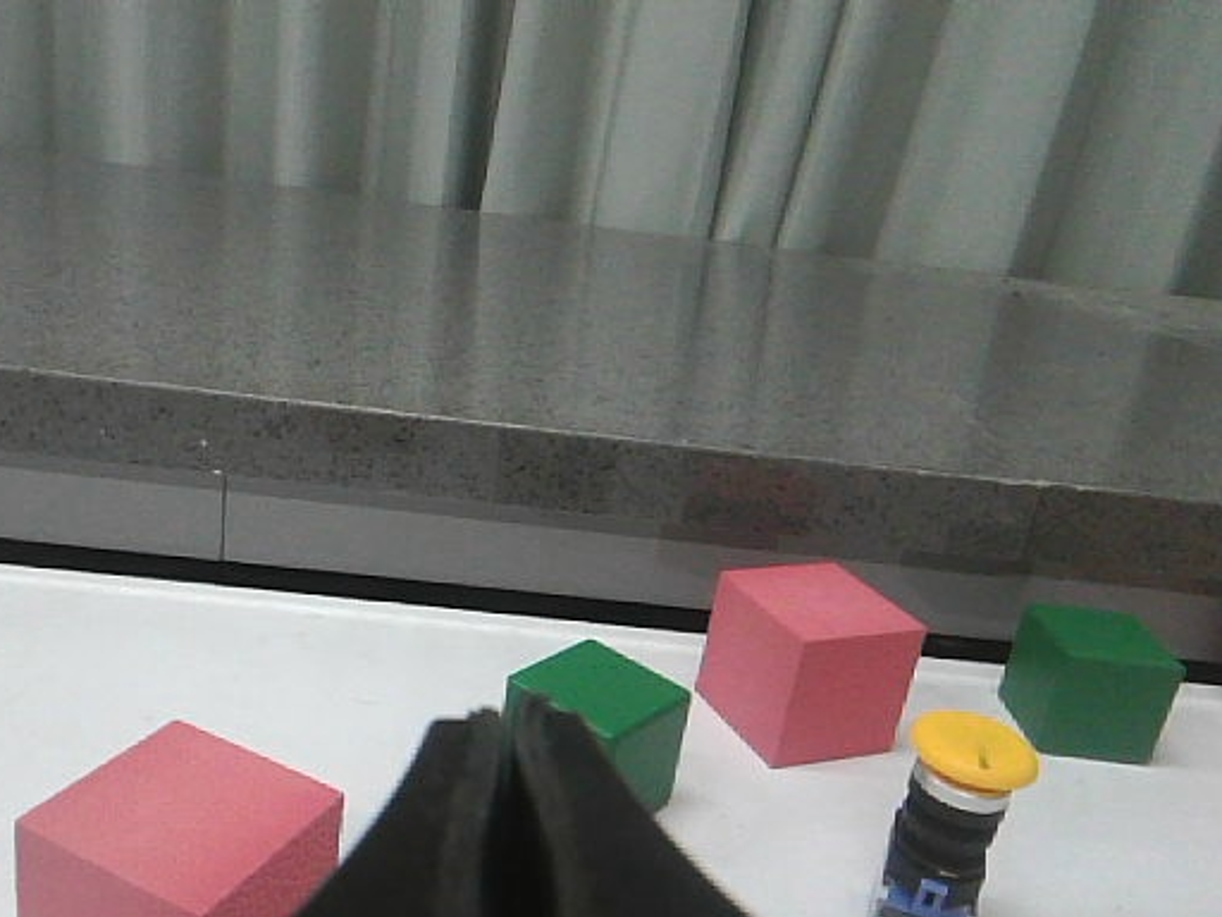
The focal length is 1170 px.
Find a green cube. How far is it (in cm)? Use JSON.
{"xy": [626, 703], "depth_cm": 41.4}
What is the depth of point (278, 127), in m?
1.117
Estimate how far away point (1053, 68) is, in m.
1.082
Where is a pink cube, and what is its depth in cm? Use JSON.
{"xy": [175, 858], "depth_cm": 29.8}
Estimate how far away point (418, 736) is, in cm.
46.6
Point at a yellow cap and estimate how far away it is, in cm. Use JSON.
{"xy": [970, 751], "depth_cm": 35.9}
